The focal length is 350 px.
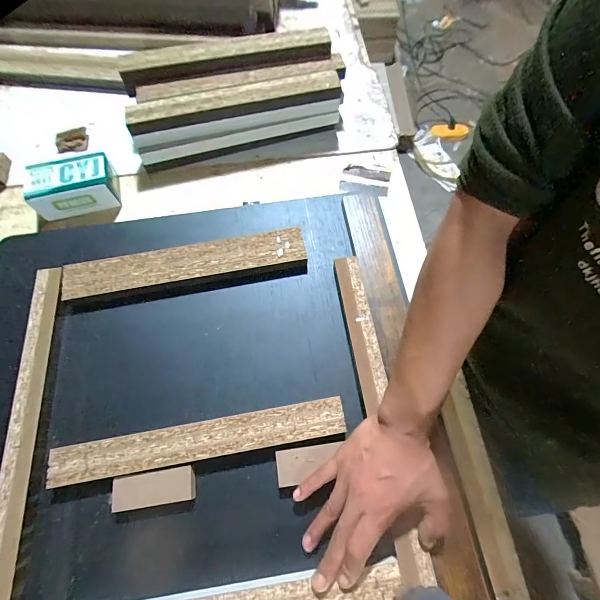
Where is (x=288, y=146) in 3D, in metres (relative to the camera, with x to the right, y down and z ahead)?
(-0.019, -0.255, 0.577)

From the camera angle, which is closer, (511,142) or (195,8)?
(511,142)

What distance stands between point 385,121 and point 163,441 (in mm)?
591

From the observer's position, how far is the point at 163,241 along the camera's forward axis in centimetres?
51.2

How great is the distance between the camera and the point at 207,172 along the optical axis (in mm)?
571

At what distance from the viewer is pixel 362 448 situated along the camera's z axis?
34.5 cm

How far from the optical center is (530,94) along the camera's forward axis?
7.90 inches

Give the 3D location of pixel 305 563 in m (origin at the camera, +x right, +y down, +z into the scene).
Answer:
(0.006, 0.258, 0.341)

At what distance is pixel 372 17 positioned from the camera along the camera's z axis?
5.870 ft

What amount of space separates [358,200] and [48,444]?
0.482 meters

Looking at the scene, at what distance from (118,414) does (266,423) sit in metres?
0.177

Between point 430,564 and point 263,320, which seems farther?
point 263,320

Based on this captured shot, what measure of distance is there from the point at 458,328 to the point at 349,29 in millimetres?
734

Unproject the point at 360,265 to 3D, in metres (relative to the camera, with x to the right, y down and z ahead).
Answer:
(0.080, -0.045, 0.456)

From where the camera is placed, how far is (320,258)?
477 millimetres

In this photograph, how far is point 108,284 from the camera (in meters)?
0.441

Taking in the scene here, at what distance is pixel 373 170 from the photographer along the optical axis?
562mm

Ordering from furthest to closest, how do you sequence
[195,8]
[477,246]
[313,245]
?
[195,8]
[313,245]
[477,246]

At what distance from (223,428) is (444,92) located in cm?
231.5

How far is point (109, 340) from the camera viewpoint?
429mm

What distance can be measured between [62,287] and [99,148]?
0.883ft

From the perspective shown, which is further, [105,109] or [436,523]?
[105,109]

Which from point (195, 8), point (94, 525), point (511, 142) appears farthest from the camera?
point (195, 8)
